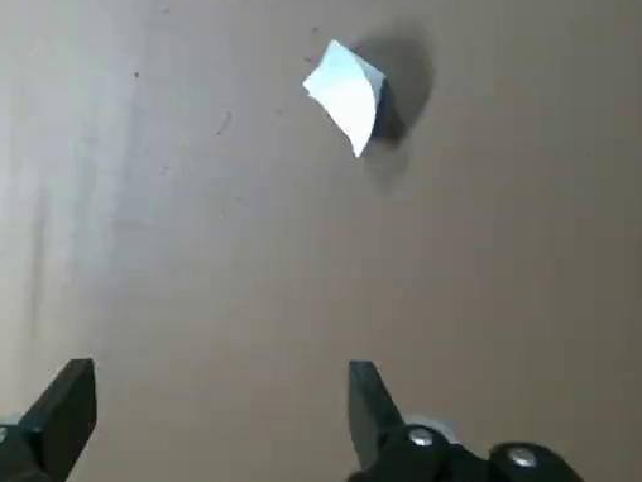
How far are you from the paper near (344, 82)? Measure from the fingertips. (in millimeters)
That's about 223 mm.
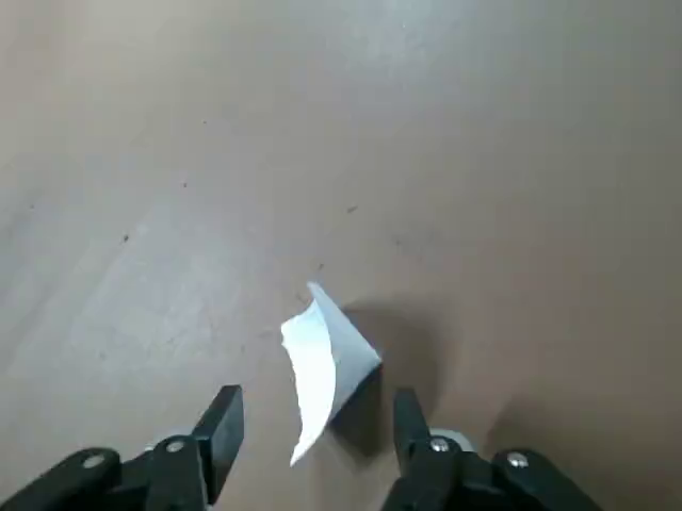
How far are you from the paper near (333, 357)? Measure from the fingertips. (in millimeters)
That's about 18 mm.
